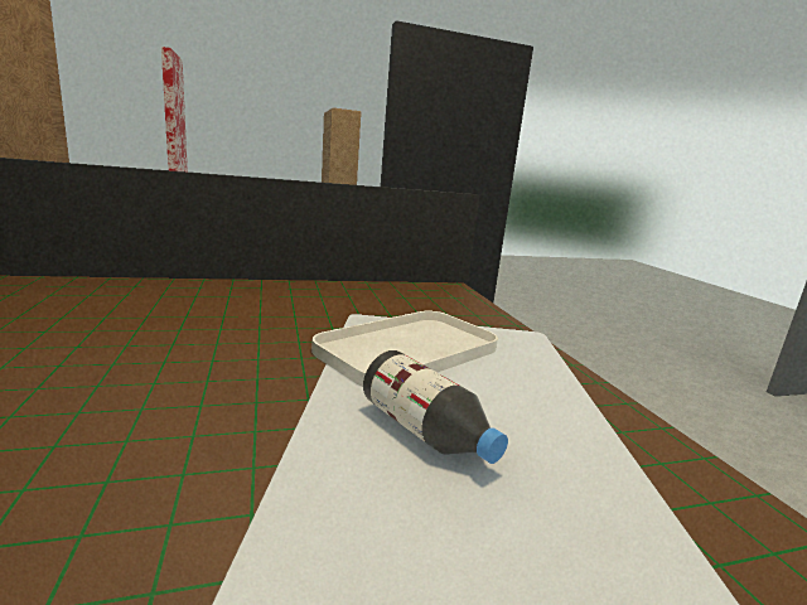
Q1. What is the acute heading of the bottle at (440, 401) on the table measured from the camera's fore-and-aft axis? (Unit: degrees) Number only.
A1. 42

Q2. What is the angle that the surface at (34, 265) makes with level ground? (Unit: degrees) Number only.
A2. 90

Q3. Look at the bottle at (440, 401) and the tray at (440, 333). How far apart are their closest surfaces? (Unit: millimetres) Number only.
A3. 23

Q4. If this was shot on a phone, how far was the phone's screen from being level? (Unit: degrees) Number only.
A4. 73

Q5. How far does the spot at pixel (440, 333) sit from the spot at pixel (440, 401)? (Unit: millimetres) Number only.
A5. 348

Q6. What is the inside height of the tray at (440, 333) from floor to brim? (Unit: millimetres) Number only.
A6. 17

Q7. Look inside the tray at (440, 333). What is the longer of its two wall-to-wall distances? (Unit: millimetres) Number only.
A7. 272

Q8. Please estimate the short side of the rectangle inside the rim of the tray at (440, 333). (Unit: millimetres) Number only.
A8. 160

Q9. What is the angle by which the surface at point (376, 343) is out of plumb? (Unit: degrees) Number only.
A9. 90

